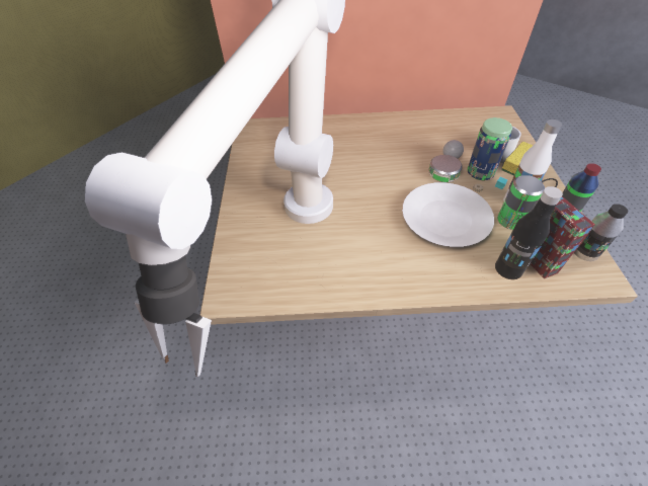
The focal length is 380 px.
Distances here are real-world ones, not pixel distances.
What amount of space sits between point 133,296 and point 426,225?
1418 mm

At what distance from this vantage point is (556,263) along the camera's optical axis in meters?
0.795

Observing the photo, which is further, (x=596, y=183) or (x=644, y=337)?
(x=644, y=337)

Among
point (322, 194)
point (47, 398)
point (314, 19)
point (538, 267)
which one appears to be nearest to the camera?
point (314, 19)

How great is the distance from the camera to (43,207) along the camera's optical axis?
2151 millimetres

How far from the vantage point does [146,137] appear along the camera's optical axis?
2556 millimetres

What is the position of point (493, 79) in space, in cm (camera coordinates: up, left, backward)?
(54.5, -56.5, -127.4)

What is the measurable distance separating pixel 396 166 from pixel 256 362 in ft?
3.125

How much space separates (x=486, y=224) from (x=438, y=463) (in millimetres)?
869

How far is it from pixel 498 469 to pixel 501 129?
43.10 inches

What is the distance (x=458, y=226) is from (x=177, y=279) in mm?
683

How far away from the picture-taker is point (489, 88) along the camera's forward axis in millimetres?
1299

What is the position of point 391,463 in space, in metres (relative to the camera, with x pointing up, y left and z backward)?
(-0.744, -0.228, -1.293)

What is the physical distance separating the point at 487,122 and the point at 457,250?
1.121 ft

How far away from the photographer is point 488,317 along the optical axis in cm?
163.1

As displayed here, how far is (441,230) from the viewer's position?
0.931 meters

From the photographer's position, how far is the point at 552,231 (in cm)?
77.4

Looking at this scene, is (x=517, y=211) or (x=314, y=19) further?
(x=517, y=211)

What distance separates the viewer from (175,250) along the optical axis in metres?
0.478

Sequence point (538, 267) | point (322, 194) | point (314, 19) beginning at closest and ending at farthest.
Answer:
point (314, 19)
point (538, 267)
point (322, 194)

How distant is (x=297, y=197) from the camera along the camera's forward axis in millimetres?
940

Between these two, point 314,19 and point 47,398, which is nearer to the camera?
point 314,19

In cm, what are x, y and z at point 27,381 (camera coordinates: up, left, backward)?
(-54.6, 117.0, -151.2)
